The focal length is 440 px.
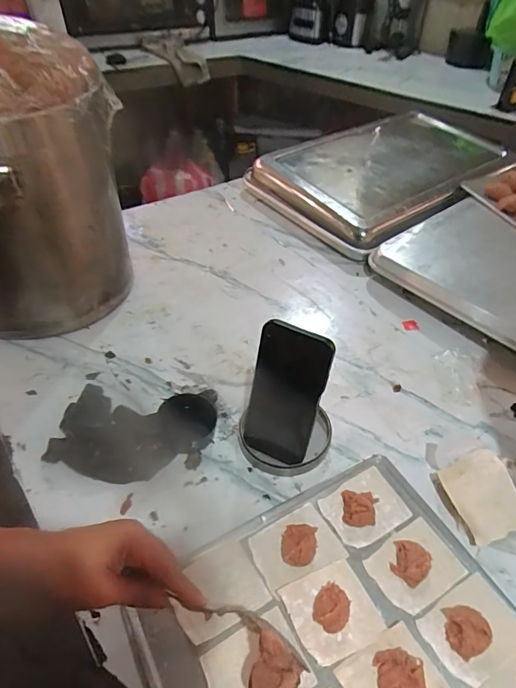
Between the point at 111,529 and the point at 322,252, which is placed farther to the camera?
the point at 322,252

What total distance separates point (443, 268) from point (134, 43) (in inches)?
78.00

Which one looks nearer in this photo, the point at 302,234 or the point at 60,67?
the point at 60,67

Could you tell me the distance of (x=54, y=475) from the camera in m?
0.51

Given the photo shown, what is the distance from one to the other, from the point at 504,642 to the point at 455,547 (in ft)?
0.31

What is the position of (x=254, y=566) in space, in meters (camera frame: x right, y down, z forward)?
(-0.003, 0.230, 0.426)

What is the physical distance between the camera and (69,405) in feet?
1.90

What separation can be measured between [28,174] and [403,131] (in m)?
1.18

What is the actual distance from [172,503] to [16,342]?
1.235 ft

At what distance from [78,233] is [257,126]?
91.95 inches

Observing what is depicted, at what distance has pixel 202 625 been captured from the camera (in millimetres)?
386

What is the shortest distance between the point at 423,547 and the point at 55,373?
530mm

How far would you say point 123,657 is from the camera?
37.3cm

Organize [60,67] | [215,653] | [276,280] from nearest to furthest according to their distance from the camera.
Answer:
[215,653] < [60,67] < [276,280]

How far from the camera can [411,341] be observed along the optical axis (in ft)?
2.31

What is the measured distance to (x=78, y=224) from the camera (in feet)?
2.03

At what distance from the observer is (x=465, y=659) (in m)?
0.36

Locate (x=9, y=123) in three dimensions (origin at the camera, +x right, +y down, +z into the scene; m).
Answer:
(-0.262, -0.229, 0.514)

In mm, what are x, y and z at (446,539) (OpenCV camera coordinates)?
(208, 217, 447)

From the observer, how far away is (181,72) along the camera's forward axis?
212.1 cm

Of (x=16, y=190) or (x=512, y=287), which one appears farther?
(x=512, y=287)

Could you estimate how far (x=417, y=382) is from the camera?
62.9 cm

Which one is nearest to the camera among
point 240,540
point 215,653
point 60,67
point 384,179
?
point 215,653
